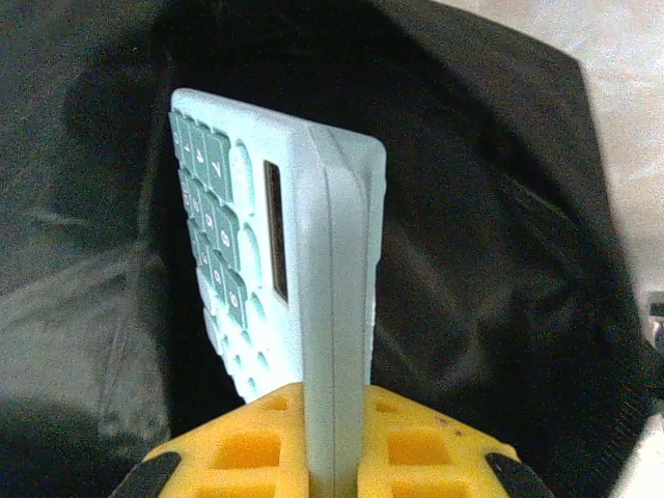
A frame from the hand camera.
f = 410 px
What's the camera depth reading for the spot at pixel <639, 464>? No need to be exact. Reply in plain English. Looks like 10 inches.
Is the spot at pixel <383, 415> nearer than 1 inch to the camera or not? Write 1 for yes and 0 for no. 0
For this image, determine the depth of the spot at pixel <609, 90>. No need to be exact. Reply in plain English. The spot at pixel <609, 90> sits about 9 inches away.
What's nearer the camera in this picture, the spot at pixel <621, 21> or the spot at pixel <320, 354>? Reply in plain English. The spot at pixel <320, 354>, it seems.
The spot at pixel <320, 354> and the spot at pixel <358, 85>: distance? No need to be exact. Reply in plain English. ~9 inches
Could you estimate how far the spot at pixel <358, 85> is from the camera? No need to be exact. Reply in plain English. Somewhere near 10 inches.
